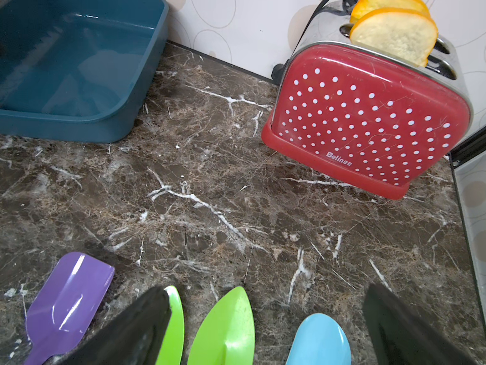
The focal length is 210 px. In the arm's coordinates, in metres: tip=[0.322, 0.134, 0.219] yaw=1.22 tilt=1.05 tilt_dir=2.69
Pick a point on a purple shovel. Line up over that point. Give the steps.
Purple shovel: at (66, 303)
Going straight down, the gripper lands at: (239, 311)
Offset right in the image ≈ -0.192 m
Offset up in the image ≈ 0.004 m
Image right, in the arm's axes = (cos(yaw), sin(yaw)) = (cos(1.22), sin(1.22)) = (0.344, 0.939)
Image up, in the arm's axes = (-sin(yaw), cos(yaw)) = (-0.939, 0.344)
Move = offset right * image right + offset up * image up = -0.192 * (0.344, 0.939) + 0.004 * (-0.939, 0.344) = (-0.070, -0.179) m
Goal = tip + move = (0.322, 0.134) + (-0.070, -0.179) = (0.252, -0.045) m
Distance to move = sqrt((-0.070)^2 + (-0.179)^2) = 0.192 m
Already lined up (within 0.02 m)? 0.192 >= 0.02, so no
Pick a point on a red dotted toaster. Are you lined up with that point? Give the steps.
Red dotted toaster: at (369, 116)
Going straight down, the gripper lands at: (239, 311)
Offset right in the image ≈ 0.145 m
Offset up in the image ≈ 0.203 m
Image right, in the arm's axes = (cos(yaw), sin(yaw)) = (cos(1.22), sin(1.22)) = (0.344, 0.939)
Image up, in the arm's axes = (-sin(yaw), cos(yaw)) = (-0.939, 0.344)
Move = offset right * image right + offset up * image up = 0.145 * (0.344, 0.939) + 0.203 * (-0.939, 0.344) = (-0.141, 0.206) m
Goal = tip + move = (0.322, 0.134) + (-0.141, 0.206) = (0.181, 0.340) m
Distance to move = sqrt((-0.141)^2 + 0.206^2) = 0.250 m
Lined up (within 0.02 m)? 0.250 >= 0.02, so no
